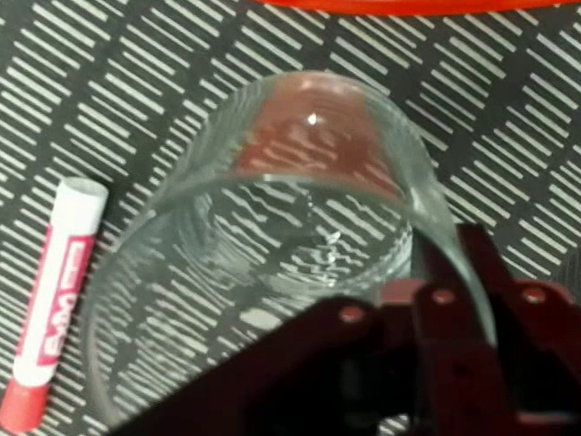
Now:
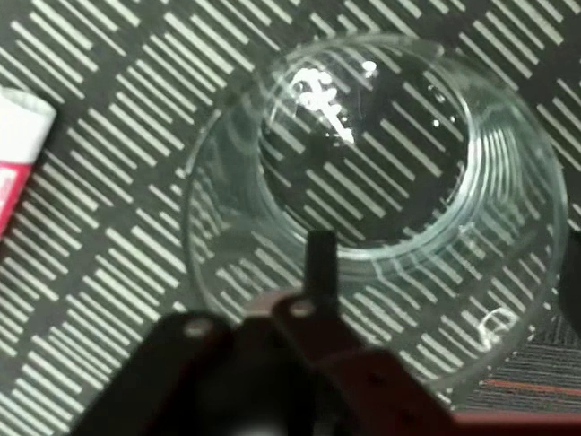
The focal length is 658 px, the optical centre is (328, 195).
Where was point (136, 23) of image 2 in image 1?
[162, 112]
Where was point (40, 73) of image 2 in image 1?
[92, 161]
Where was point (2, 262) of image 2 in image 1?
[81, 314]
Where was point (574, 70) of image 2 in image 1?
[519, 97]
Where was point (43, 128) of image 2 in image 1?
[100, 205]
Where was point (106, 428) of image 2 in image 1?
on the gripper
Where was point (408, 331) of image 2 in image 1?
hidden
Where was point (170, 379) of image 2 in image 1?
on the gripper
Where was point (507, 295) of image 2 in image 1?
hidden
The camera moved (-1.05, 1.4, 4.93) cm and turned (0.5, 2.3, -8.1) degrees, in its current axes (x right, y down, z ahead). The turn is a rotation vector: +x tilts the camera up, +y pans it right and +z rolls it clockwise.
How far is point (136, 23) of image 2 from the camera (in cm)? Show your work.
In image 1: (162, 112)
Lens distortion: small
With the camera's turn undone = (162, 112) rotated by (-0.5, -2.3, 8.1) degrees = (147, 92)
Disparity in y = 92 − 23 = 69 px
Pixels from centre = 92 − 195 = -103 px
Depth = (focal length × move down − pixels from centre × move ahead) ÷ disparity = (658 × 1.4 − (-103) × 4.93) ÷ 69 = (921.2 − (-507.79)) ÷ 69 = 1428.99 ÷ 69 = 20.7 cm
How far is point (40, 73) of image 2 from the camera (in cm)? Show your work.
In image 1: (92, 161)
Lens distortion: small
With the camera's turn undone = (92, 161) rotated by (-0.5, -2.3, 8.1) degrees = (69, 131)
Disparity in y = 131 − 73 = 58 px
Pixels from centre = 131 − 195 = -64 px
Depth = (focal length × move down − pixels from centre × move ahead) ÷ disparity = (658 × 1.4 − (-64) × 4.93) ÷ 58 = (921.2 − (-315.52)) ÷ 58 = 1236.72 ÷ 58 = 21.3 cm
